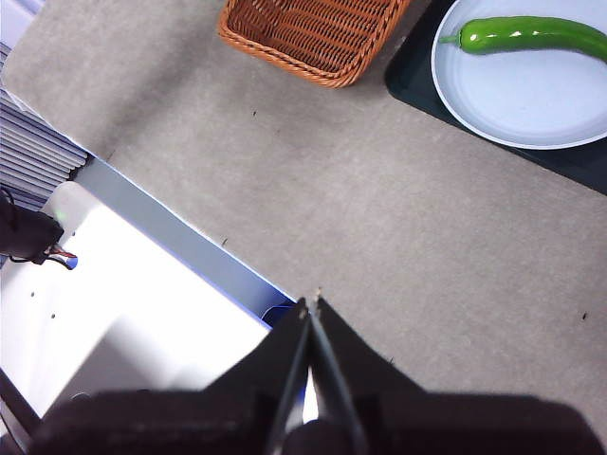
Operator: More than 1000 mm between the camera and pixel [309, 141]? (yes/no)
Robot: No.
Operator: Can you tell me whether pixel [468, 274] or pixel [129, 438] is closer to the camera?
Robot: Pixel [129, 438] is in front.
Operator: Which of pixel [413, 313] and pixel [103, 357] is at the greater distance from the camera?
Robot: My answer is pixel [103, 357].
